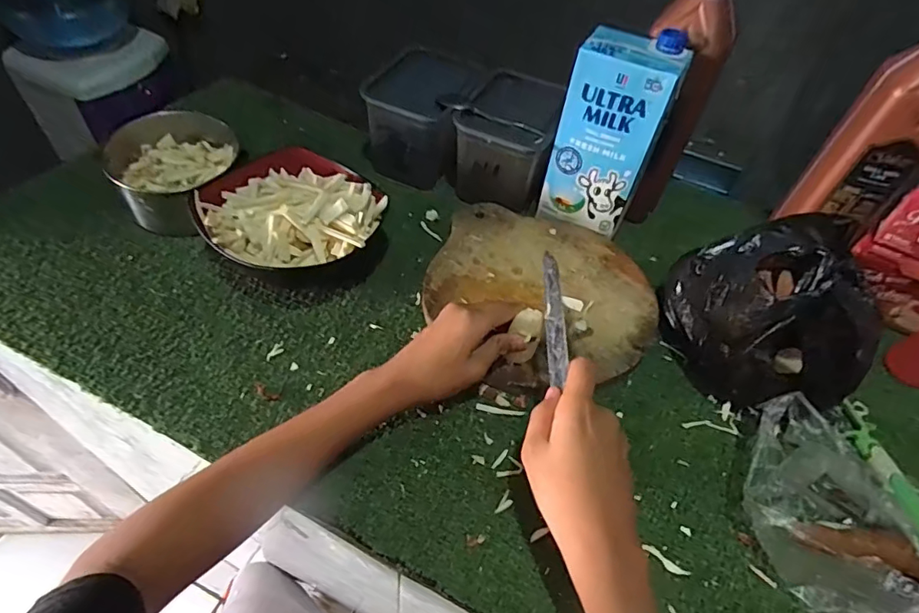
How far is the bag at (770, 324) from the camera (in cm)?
46.2
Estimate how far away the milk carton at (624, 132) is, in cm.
55.3
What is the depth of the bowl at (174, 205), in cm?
61.1
